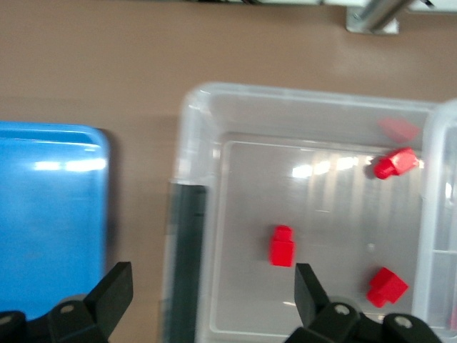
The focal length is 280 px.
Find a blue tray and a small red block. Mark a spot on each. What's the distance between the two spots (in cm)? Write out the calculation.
Blue tray: pixel (53, 164), depth ≈ 43.5 cm
Small red block: pixel (281, 246), depth ≈ 40.0 cm
Offset in the image plane ≈ 37.4 cm
Depth offset = 43.5 − 40.0 = 3.5 cm
Total distance = √(offset in the image plane² + depth offset²) = √(37.4² + 3.5²) = 37.6 cm
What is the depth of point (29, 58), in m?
0.433
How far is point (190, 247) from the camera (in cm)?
27.0
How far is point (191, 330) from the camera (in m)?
0.272
